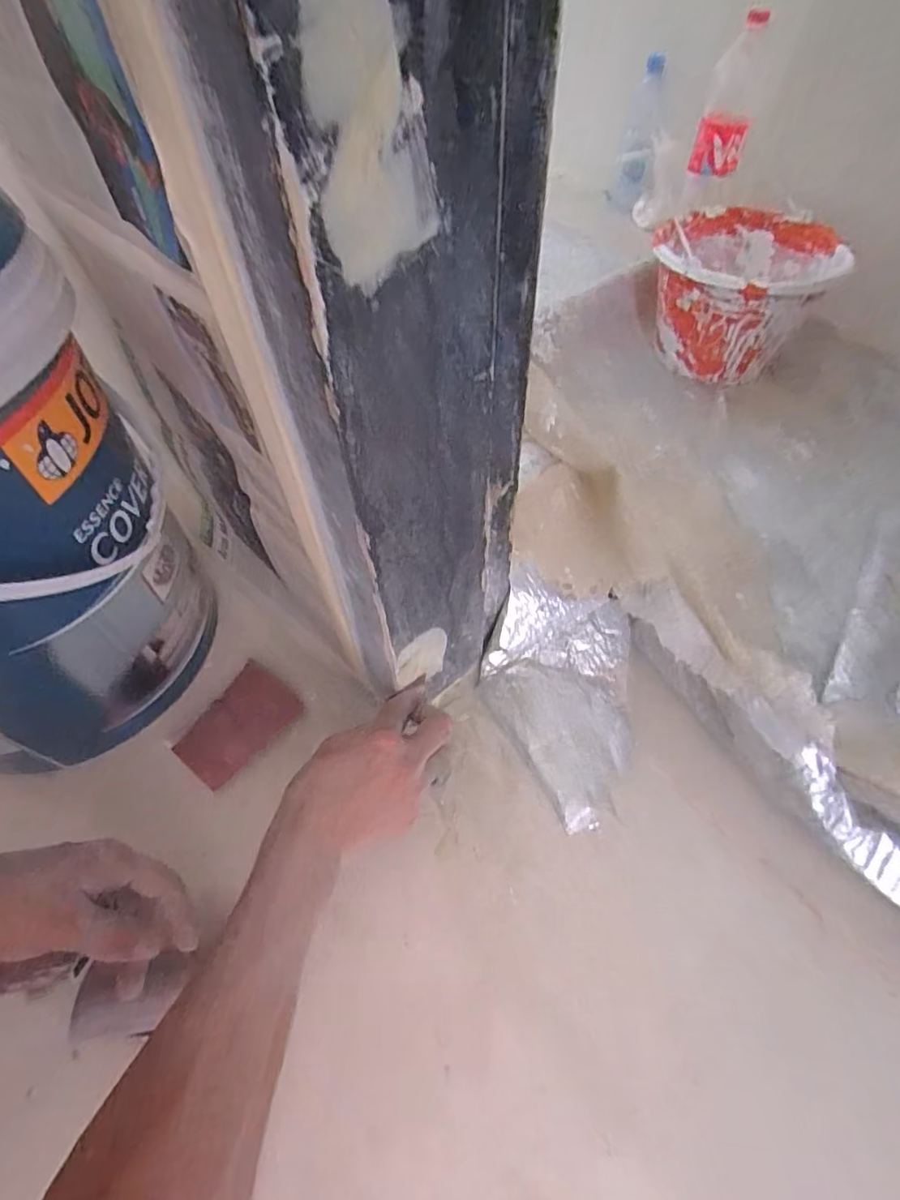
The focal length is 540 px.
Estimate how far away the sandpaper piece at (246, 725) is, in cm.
45.9
